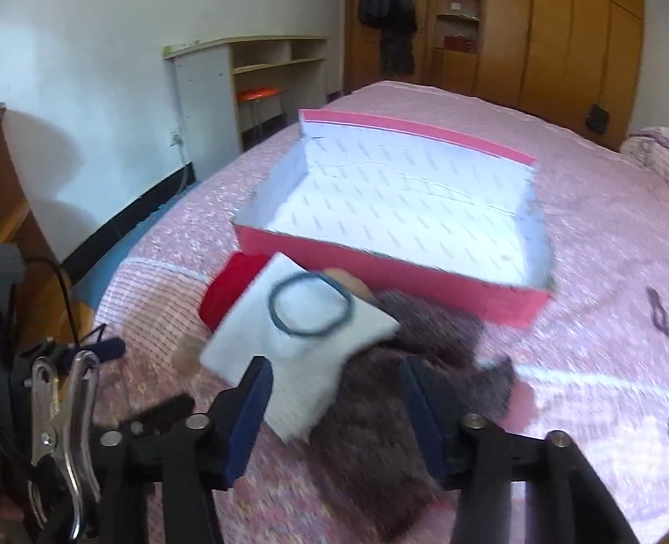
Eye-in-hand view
What distance is pixel (x=408, y=280) from the camera at, in feet? Tell me briefly. Looking through the camera, pixel (x=408, y=280) is about 0.7 feet away.
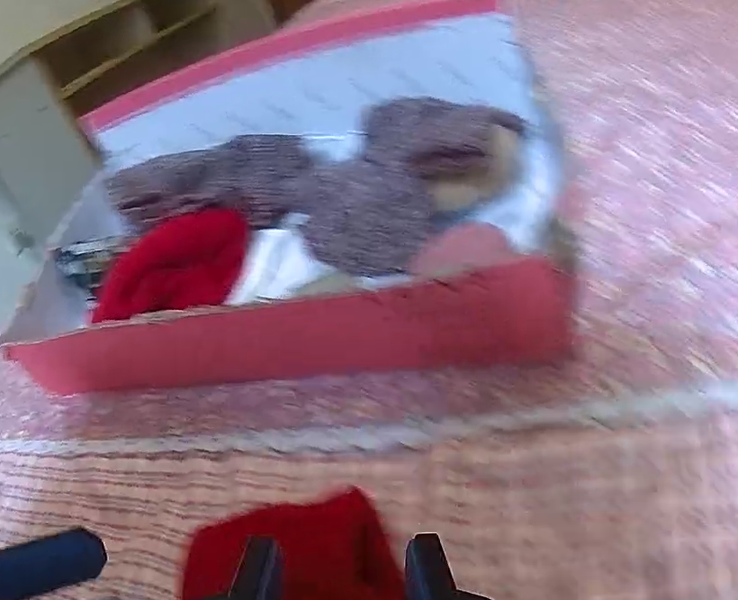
What distance is pixel (x=371, y=97) from the camera at, in feet? Tell me briefly. Looking through the camera, pixel (x=371, y=97) is about 1.0 feet away.
